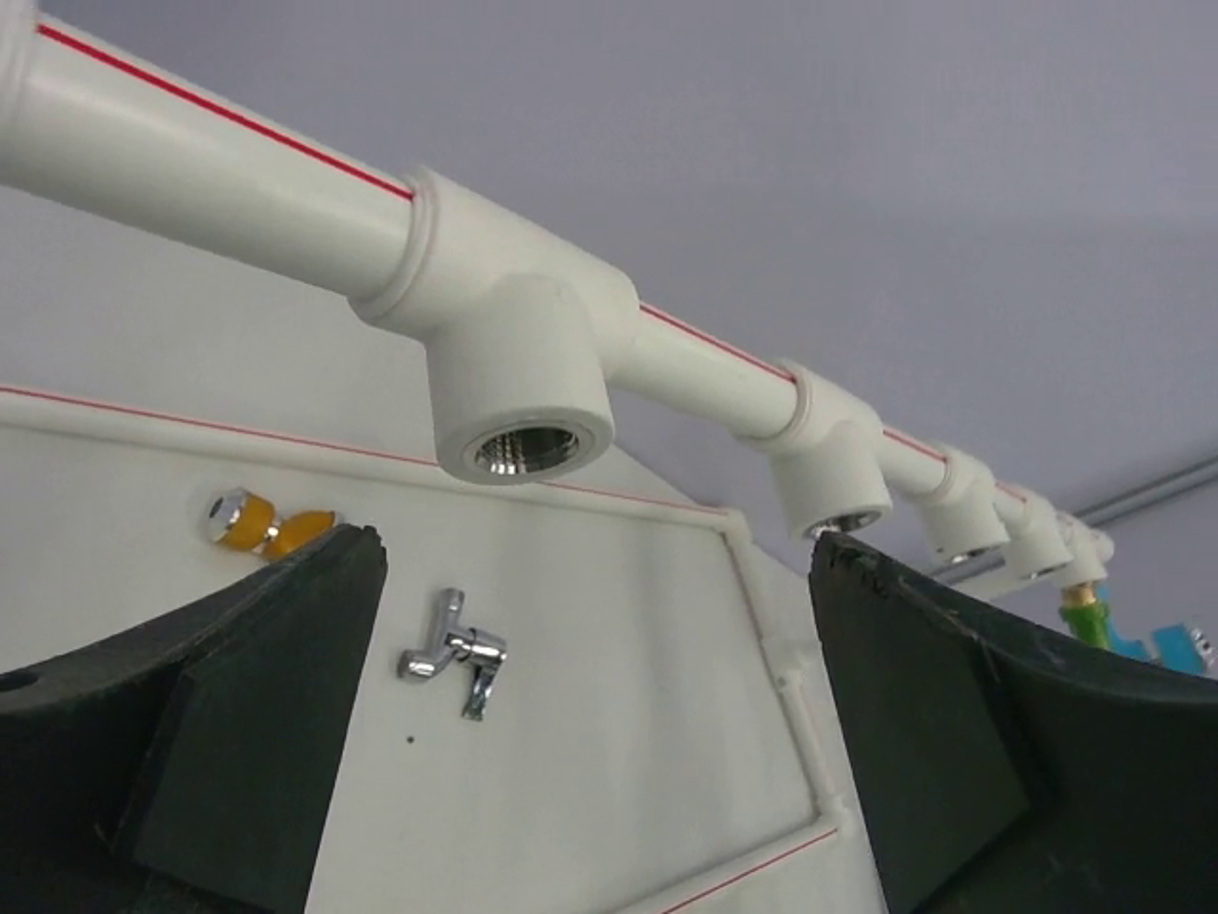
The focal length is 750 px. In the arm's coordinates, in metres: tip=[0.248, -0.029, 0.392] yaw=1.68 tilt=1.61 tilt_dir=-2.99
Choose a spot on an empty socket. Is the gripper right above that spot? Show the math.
Empty socket: at (518, 448)
Going straight down, the gripper lands at: (30, 893)
Error right in the image ≈ -0.014 m, ignoring height (the point only appears right of the landing spot because of the viewpoint)
Error up in the image ≈ 0.026 m
Image right, in the arm's axes = (cos(yaw), sin(yaw)) = (cos(1.68), sin(1.68)) = (-0.109, 0.994)
Image up, in the arm's axes = (-sin(yaw), cos(yaw)) = (-0.994, -0.109)
Move = error right × image right + error up × image up = -0.014 × (-0.109, 0.994) + 0.026 × (-0.994, -0.109) = (-0.024, -0.017) m
New position = tip + move = (0.248, -0.029) + (-0.024, -0.017) = (0.224, -0.046) m
Length of the move = √((-0.024)² + (-0.017)²) = 0.029 m
Lined up (within 0.02 m)? 0.029 ≥ 0.02, so no
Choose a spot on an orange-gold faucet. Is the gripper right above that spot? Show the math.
Orange-gold faucet: at (257, 522)
Going straight down, the gripper lands at: (30, 893)
Error right in the image ≈ 0.023 m
Error up in the image ≈ 0.209 m
Image right, in the arm's axes = (cos(yaw), sin(yaw)) = (cos(1.68), sin(1.68)) = (-0.109, 0.994)
Image up, in the arm's axes = (-sin(yaw), cos(yaw)) = (-0.994, -0.109)
Move = error right × image right + error up × image up = 0.023 × (-0.109, 0.994) + 0.209 × (-0.994, -0.109) = (-0.210, 0.000) m
New position = tip + move = (0.248, -0.029) + (-0.210, 0.000) = (0.038, -0.029) m
Length of the move = √((-0.210)² + 0.000²) = 0.210 m
Lined up (within 0.02 m)? 0.210 ≥ 0.02, so no
